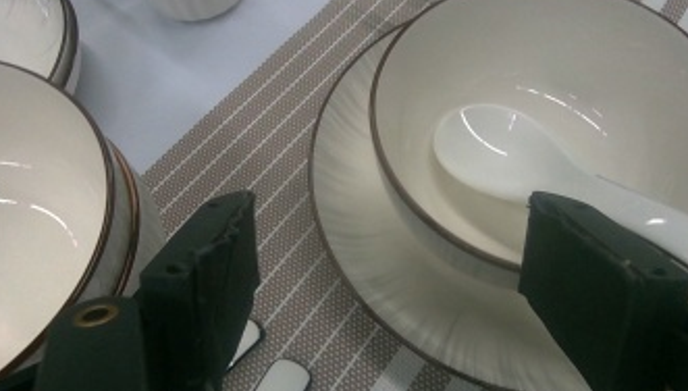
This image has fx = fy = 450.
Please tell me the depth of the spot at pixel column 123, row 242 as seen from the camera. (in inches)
I'd estimate 5.4in.
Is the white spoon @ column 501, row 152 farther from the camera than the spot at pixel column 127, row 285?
Yep
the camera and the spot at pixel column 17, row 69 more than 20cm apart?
Nope
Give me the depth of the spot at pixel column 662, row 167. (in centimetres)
Roughly 15.7cm from the viewpoint.
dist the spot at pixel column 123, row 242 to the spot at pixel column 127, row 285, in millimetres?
approx 13mm
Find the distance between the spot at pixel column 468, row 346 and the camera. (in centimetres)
The spot at pixel column 468, row 346 sits about 16.6cm away.
